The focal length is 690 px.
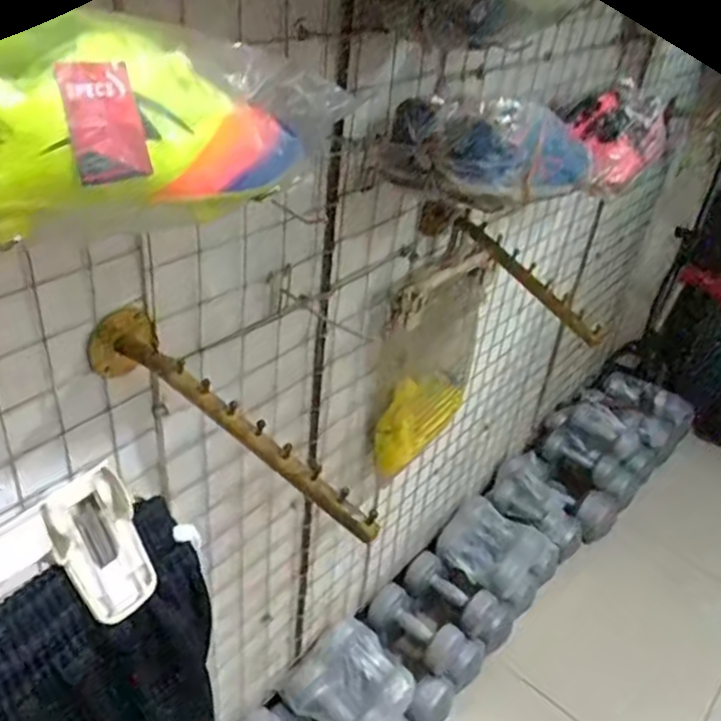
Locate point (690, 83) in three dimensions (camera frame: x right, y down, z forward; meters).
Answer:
(0.718, -0.602, 1.497)

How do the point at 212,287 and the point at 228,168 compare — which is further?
the point at 212,287

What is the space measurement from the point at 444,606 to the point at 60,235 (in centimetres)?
120.0

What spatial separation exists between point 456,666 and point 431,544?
0.856 ft

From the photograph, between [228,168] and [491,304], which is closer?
[228,168]

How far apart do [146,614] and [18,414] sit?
14.00 inches

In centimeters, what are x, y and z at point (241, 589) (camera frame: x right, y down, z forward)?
(-17.4, 33.5, 100.9)

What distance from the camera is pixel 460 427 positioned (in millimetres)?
1466

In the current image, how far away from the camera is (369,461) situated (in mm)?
1154

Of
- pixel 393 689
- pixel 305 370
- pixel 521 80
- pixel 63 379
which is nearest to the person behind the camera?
pixel 63 379

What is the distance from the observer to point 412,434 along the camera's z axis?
110.0 centimetres

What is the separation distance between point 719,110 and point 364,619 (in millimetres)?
1375

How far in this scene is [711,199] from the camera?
64.31 inches

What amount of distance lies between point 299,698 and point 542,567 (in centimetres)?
65.1

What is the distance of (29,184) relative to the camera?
317mm

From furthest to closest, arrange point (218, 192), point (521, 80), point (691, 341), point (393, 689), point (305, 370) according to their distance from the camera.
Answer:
point (691, 341) → point (393, 689) → point (521, 80) → point (305, 370) → point (218, 192)

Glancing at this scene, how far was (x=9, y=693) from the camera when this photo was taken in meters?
0.259

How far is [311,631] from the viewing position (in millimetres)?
1293

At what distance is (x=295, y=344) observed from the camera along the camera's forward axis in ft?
2.768

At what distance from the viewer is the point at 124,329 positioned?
2.077ft

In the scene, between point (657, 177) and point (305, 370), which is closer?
point (305, 370)

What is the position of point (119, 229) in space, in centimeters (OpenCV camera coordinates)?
(-20.3, -11.0, 58.1)

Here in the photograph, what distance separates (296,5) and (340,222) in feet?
0.838
